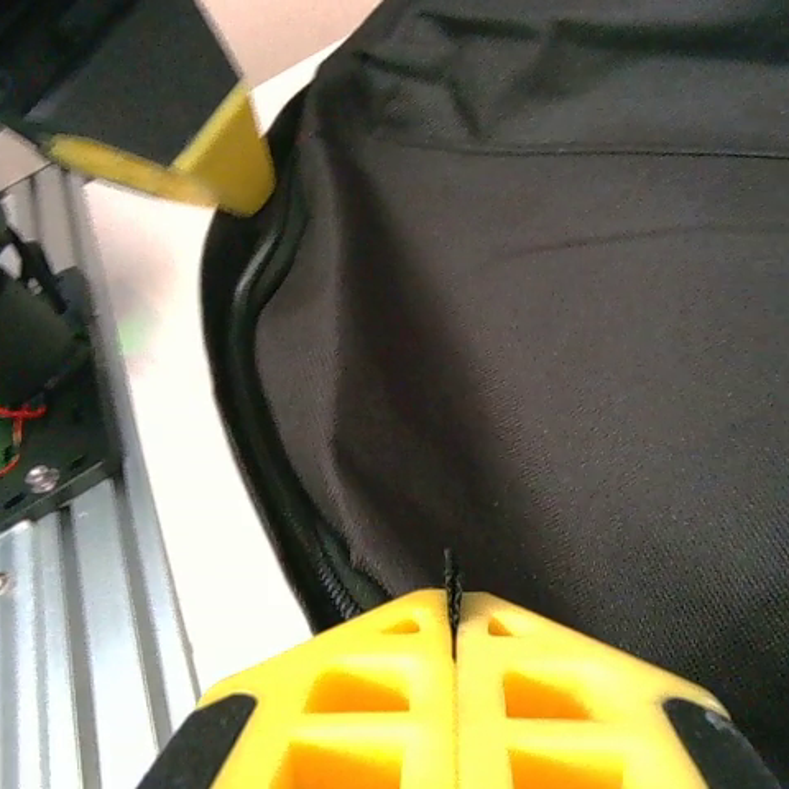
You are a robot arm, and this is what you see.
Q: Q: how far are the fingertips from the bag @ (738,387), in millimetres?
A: 132
